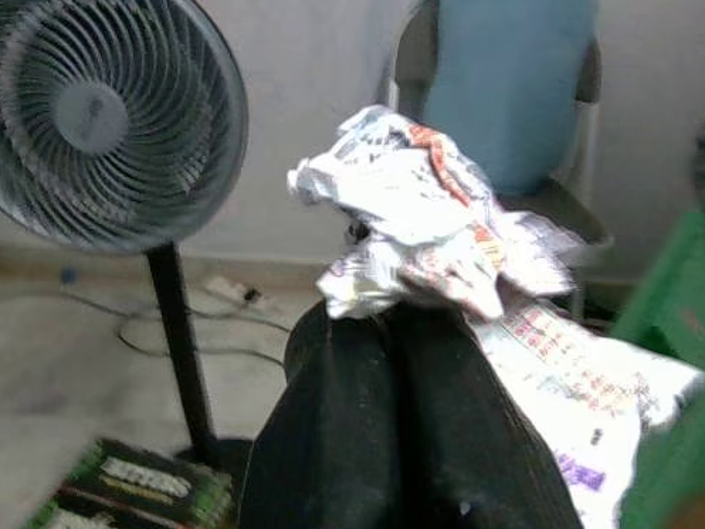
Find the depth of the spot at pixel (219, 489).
about 29.4 in

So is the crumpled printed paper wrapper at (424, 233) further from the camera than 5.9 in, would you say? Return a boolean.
false

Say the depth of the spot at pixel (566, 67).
about 41.4 in

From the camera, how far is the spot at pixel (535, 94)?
about 41.4 in

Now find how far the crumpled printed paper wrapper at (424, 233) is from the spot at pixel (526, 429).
about 1.0 in

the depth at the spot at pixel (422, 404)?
about 2.5 in

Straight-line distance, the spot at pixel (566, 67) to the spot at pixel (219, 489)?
about 36.3 in

